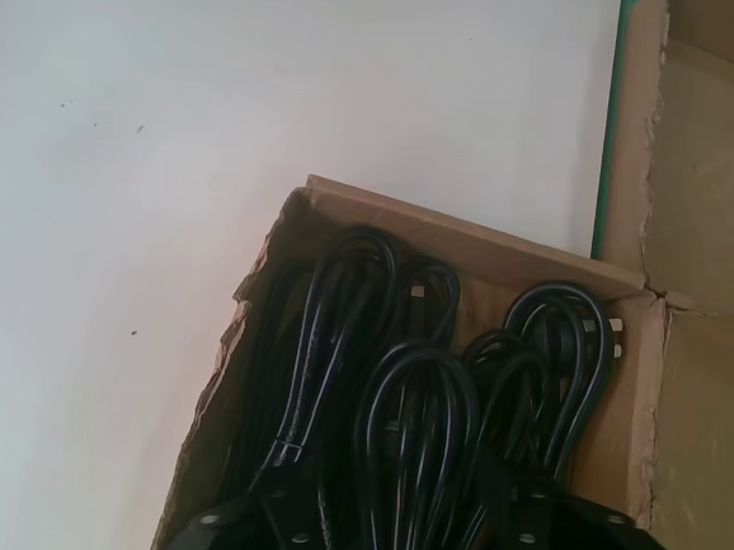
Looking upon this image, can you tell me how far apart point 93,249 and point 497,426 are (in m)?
0.208

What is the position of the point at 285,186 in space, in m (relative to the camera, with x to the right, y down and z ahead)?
(-0.044, -0.048, 0.271)

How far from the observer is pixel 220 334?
24.3 centimetres

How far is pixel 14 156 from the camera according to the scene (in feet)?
0.792

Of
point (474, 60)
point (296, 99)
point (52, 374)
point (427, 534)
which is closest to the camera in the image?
point (427, 534)

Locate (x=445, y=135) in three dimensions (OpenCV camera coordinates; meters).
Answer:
(0.048, -0.086, 0.306)

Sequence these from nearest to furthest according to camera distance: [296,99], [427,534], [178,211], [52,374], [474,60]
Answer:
[427,534], [52,374], [178,211], [296,99], [474,60]

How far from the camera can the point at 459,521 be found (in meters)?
0.206

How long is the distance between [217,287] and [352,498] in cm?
11.8

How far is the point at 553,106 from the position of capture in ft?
1.096

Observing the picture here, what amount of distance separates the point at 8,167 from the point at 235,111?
0.369 ft

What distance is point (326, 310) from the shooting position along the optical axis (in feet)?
0.698

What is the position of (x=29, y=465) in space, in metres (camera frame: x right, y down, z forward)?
(-0.143, 0.081, 0.209)

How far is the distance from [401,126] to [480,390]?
162mm

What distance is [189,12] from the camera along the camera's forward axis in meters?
0.284

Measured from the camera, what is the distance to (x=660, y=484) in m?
0.238

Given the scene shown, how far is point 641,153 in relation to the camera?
0.950 ft

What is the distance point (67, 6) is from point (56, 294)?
0.157 m

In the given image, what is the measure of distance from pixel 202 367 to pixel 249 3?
0.213 m

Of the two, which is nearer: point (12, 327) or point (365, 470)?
point (365, 470)

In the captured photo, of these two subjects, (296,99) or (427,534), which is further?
(296,99)

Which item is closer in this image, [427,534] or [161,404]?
[427,534]

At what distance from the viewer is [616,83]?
1.163 ft
